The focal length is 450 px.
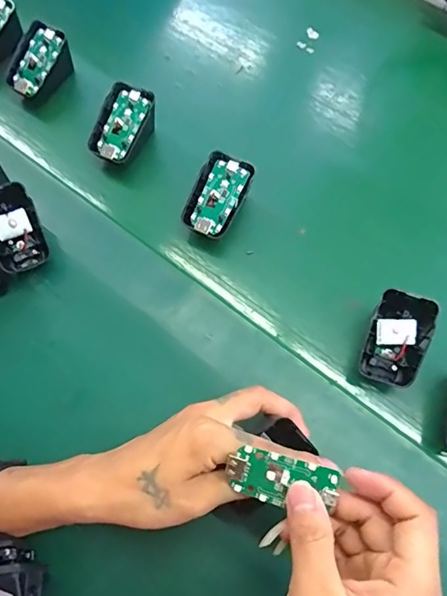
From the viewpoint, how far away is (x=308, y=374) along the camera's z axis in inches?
13.84

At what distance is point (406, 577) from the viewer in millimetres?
210

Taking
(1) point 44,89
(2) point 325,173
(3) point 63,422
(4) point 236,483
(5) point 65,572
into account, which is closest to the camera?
(4) point 236,483

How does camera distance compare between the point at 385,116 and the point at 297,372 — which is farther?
the point at 385,116

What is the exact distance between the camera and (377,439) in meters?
0.338

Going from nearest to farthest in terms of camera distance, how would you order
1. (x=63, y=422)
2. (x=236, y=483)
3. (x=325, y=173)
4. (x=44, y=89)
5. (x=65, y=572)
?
(x=236, y=483) → (x=65, y=572) → (x=63, y=422) → (x=44, y=89) → (x=325, y=173)

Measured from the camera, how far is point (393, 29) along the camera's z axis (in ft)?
1.785

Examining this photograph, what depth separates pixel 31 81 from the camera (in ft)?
1.523

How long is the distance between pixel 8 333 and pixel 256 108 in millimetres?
333

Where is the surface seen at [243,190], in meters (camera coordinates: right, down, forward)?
(0.016, -0.088, 0.401)

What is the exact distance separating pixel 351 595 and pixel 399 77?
51.6 centimetres

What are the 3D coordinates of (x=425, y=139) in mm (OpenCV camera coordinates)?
(218, -167, 534)

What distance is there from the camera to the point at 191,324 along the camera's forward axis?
1.210ft

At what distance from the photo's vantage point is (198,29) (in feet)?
1.716

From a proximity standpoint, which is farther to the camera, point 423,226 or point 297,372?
point 423,226

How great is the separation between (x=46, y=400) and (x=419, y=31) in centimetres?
54.6

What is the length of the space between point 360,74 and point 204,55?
0.169 metres

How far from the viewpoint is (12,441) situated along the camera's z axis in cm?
34.0

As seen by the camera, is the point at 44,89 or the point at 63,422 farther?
the point at 44,89

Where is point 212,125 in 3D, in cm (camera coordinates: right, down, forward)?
(-1.3, -16.9, 48.2)

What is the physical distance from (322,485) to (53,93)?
0.458m

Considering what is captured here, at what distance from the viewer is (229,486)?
0.870ft

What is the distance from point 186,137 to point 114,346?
23.3 centimetres
